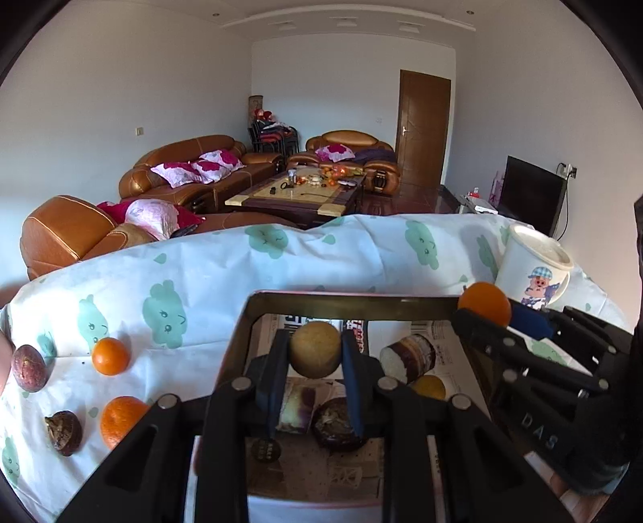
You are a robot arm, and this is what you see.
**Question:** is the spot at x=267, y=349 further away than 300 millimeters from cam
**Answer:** No.

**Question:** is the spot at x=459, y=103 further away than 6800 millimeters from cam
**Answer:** No.

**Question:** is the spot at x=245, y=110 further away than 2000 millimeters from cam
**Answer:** Yes.

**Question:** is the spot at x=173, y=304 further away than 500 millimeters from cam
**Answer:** No.

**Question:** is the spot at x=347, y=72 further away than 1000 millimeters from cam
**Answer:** Yes.

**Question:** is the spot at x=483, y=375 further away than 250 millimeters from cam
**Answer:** No.

